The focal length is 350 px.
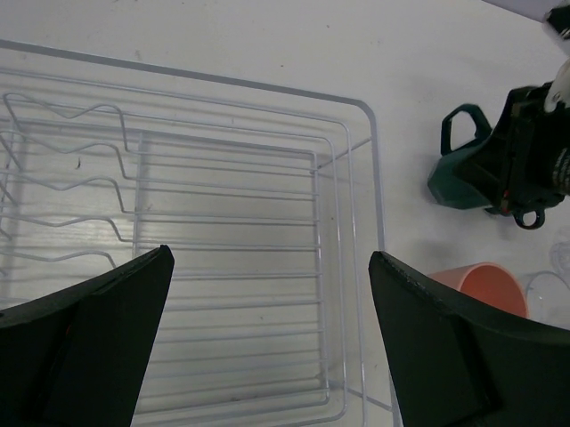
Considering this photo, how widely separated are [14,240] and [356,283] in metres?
0.350

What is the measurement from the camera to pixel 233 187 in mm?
388

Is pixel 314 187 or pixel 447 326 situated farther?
pixel 314 187

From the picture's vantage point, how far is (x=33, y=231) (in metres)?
0.319

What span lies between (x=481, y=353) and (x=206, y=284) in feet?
1.048

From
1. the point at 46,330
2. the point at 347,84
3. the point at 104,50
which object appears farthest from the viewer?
the point at 347,84

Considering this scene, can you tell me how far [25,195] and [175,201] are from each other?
13.5 cm

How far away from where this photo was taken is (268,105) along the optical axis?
42.4 cm

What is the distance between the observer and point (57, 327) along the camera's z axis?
7.5 centimetres

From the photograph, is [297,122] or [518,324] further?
[297,122]

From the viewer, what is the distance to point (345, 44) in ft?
1.580

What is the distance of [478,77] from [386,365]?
0.469 m

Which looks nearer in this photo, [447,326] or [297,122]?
[447,326]

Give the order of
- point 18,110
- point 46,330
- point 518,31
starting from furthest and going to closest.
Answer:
point 518,31 > point 18,110 > point 46,330

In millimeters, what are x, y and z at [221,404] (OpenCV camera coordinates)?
(-62, 186, 341)

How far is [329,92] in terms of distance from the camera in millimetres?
457

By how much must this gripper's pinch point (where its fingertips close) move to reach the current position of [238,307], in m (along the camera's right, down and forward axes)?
(-0.042, 0.078, 0.216)

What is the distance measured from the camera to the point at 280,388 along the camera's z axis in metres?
0.363

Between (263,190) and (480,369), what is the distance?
1.130 feet

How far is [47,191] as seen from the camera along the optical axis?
1.080 ft

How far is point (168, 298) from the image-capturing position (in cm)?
34.6

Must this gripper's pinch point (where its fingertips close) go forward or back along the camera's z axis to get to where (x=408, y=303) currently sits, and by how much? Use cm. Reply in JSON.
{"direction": "back", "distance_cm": 4.5}

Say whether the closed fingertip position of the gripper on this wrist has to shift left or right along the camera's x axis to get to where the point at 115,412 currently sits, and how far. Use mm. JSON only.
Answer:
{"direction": "left", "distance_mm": 44}

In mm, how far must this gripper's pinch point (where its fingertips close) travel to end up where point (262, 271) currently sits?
237

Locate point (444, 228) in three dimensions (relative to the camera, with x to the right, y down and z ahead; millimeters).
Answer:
(220, 17, 475)

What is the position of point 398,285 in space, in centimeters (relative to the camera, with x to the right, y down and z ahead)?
(3.7, 2.3, 11.4)

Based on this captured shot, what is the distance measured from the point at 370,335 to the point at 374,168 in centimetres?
19.9
